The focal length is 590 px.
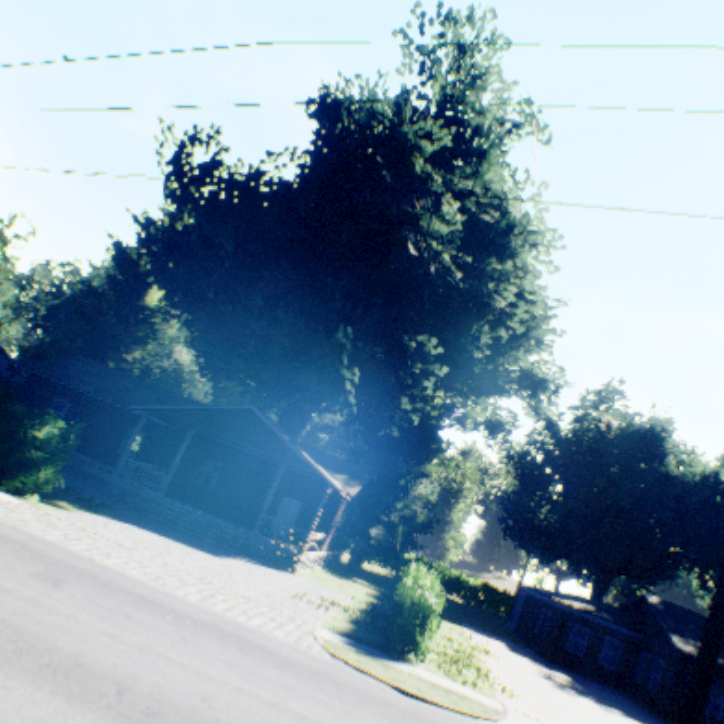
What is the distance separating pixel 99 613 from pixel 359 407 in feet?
88.7

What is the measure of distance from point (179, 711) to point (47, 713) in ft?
6.29

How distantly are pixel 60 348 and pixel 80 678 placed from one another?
46.1m

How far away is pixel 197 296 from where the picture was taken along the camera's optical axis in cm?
4082

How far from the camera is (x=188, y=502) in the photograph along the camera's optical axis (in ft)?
107

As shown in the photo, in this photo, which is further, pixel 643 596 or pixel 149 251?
pixel 149 251

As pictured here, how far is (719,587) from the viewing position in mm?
5092

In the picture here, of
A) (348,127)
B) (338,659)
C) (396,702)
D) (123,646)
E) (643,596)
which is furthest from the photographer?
(348,127)

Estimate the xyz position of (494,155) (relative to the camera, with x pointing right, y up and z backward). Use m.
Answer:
(7.75, 11.69, -34.52)

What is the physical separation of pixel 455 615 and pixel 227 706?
32.0m

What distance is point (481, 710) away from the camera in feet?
48.4

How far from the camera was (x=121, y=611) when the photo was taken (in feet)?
40.5

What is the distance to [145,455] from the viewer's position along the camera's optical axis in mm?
35452

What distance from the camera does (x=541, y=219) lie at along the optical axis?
1543 inches

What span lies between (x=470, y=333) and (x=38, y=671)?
34.7 meters

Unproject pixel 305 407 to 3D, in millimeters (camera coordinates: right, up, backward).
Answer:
(-3898, -3453, -43536)

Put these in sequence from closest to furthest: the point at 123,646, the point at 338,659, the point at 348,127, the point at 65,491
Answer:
the point at 123,646, the point at 338,659, the point at 65,491, the point at 348,127

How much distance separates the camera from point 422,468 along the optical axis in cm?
4336

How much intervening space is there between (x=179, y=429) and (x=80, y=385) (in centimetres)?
620

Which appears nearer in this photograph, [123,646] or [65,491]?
[123,646]

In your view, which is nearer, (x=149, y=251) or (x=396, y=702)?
(x=396, y=702)

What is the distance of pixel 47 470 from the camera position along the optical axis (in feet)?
70.6

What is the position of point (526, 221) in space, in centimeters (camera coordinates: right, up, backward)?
(1131, 937, -4034)
